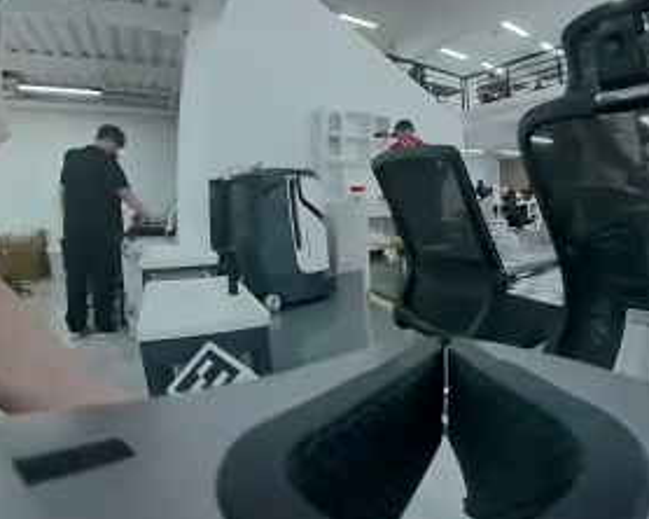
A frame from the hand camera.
Is it the case that point (547, 323) lies farther from the camera than point (323, 312)?
no
am i right that point (528, 97) is further from camera than point (185, 80)
yes
Tell me how far it is between point (185, 80) and point (328, 43).
1.87 meters
I need the actual distance from point (528, 97) to point (566, 253), not the on-screen one.
5.92 meters
Determine whether point (264, 248) or point (328, 43) is closer to the camera.
point (264, 248)
I'd like the distance from the camera to point (566, 253).
0.60 meters
What's the 3D distance point (264, 248) to point (323, 312)?
0.62 meters
